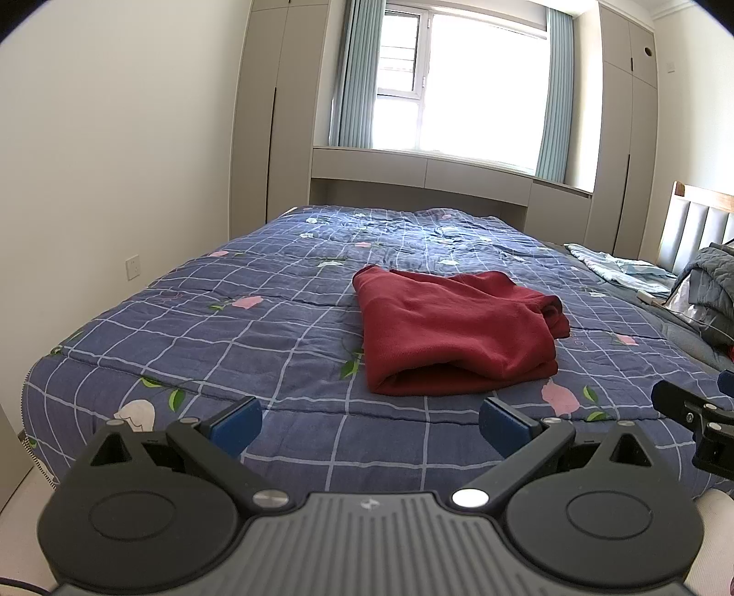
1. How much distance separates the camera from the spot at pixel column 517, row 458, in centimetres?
The depth is 7.4cm.
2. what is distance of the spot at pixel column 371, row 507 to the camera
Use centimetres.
Roughly 5.8cm.
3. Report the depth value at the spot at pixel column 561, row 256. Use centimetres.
I'd say 93.1cm.
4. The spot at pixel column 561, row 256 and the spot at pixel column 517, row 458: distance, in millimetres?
Just about 1044mm.
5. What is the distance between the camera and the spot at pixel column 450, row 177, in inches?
73.7in or so.
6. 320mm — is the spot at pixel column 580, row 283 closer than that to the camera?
no
